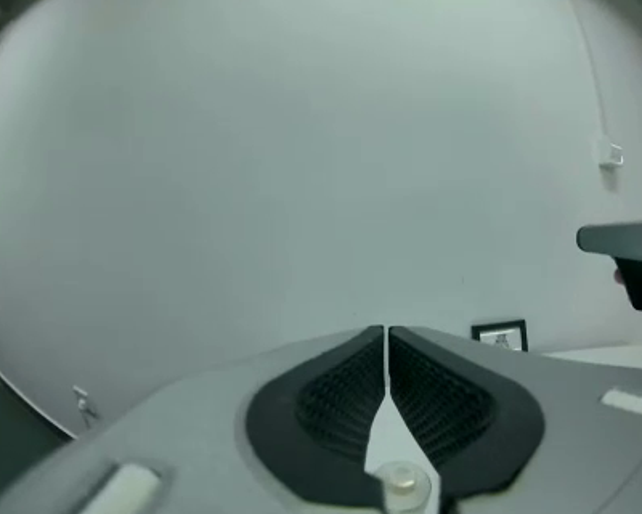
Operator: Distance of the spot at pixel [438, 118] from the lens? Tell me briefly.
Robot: Close to 43.9 centimetres.
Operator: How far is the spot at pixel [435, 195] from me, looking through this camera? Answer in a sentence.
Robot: That's 46.9 centimetres.
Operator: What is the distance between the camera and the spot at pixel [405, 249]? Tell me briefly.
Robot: Roughly 49.5 centimetres.
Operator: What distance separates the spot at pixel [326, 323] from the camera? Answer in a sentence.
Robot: I'd say 53.7 centimetres.
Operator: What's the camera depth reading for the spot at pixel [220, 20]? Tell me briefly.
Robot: 45.9 centimetres or so.
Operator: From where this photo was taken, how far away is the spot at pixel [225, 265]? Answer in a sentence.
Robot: It's about 54.7 centimetres away.
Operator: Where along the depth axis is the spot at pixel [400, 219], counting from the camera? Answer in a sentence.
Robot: It's roughly 48.6 centimetres from the lens.
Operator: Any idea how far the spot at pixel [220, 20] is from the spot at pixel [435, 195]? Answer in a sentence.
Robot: The distance is about 72.1 centimetres.
